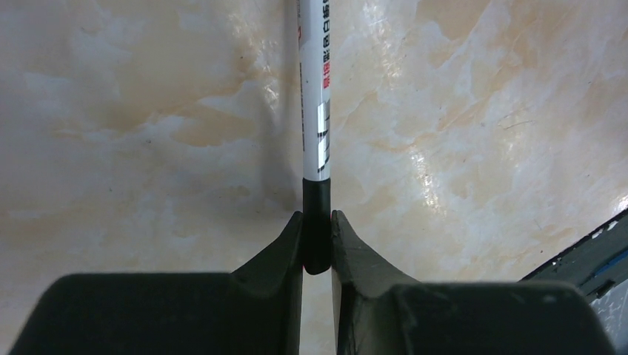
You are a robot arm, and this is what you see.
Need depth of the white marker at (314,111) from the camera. 4.4 inches from the camera.
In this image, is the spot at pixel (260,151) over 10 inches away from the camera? No.
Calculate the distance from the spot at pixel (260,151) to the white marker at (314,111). I get 1.3 inches.
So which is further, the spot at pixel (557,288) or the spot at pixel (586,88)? The spot at pixel (586,88) sits farther back.
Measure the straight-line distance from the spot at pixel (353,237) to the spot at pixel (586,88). About 7.1 inches.
